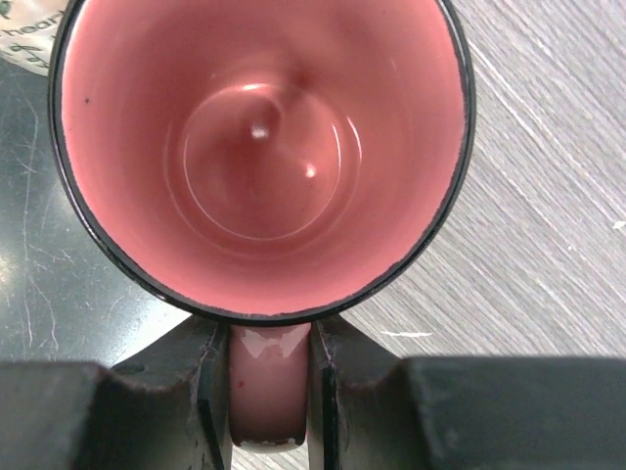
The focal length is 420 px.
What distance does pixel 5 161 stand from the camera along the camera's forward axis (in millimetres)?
185

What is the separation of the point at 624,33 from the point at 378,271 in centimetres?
21.9

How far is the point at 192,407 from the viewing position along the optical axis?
6.3cm

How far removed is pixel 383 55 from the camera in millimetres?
102

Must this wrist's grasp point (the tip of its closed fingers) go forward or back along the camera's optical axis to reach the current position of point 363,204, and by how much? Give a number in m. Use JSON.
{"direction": "back", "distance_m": 0.030}

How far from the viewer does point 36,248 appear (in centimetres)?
19.1

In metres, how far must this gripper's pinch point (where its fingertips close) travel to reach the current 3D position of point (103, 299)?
0.101

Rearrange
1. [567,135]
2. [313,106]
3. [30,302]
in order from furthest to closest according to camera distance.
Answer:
1. [567,135]
2. [30,302]
3. [313,106]

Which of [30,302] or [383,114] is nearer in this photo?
[383,114]

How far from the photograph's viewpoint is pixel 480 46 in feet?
0.691

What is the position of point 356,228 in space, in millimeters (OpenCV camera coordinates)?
(11, -2, 115)

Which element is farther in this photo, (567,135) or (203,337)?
(567,135)

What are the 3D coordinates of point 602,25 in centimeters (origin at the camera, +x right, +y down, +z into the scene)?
(14.1, -10.2, 21.8)

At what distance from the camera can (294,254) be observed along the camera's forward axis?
0.123 m

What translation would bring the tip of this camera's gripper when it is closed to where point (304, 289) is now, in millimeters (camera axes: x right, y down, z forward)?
(13, -7, -51)

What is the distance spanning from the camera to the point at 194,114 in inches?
4.92

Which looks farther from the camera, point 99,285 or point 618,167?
point 618,167

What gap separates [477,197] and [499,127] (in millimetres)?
35

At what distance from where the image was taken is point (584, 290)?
9.16 inches

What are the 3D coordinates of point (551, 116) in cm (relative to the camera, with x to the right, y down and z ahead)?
(11.8, -5.9, 22.0)

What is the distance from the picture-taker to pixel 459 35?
86 millimetres

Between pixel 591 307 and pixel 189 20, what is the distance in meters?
0.240

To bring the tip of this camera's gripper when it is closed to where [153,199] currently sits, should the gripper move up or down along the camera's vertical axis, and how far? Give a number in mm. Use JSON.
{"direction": "up", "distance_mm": 29}

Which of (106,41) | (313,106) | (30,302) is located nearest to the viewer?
(106,41)

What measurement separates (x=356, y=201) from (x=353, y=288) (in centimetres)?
4.0

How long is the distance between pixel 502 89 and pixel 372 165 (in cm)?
13.2

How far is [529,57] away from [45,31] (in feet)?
0.690
